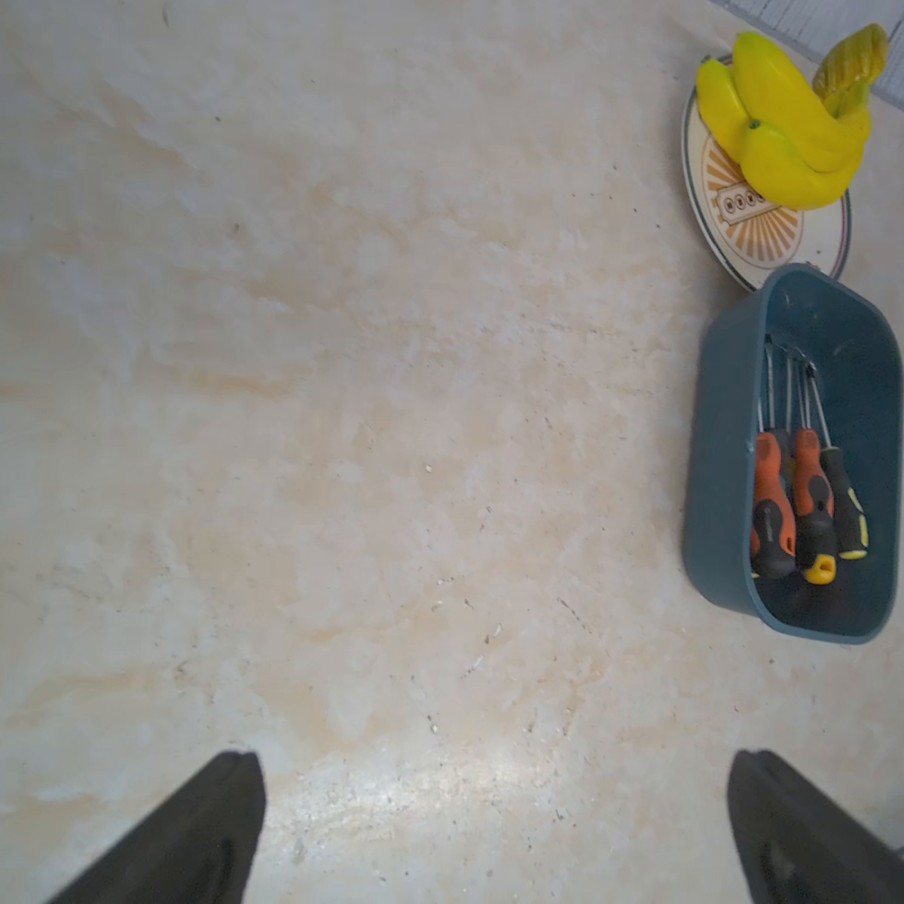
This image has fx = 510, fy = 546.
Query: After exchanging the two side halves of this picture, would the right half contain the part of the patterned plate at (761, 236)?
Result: No.
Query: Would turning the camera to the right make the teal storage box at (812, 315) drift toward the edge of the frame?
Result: No.
